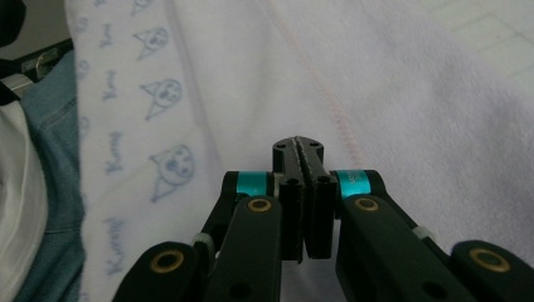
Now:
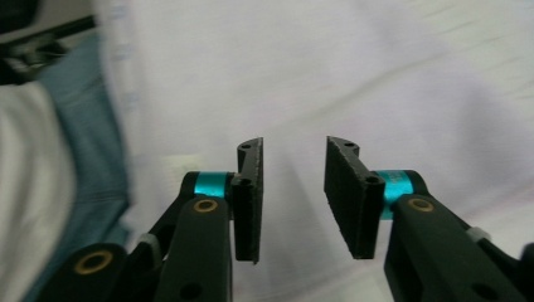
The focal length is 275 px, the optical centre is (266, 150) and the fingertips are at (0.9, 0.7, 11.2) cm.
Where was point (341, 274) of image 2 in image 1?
out of view
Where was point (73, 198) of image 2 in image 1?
[43, 231]
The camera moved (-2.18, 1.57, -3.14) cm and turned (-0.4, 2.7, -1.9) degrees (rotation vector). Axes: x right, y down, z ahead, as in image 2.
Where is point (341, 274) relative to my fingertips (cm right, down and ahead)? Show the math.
Match in image 1: out of view, so can't triangulate
Estimated depth ~ 12.6 cm
Right of the camera = (x - centre x) * depth / focal length = (341 - 266) * 12.6 / 275 = 3.4 cm
Down from the camera = (y - centre y) * depth / focal length = (274 - 150) * 12.6 / 275 = 5.7 cm
Offset = (right, down, depth) - fingertips = (3.4, 5.7, 12.6) - (0.9, 0.7, 11.2) = (2.5, 5.0, 1.4) cm
Between the fingers? no
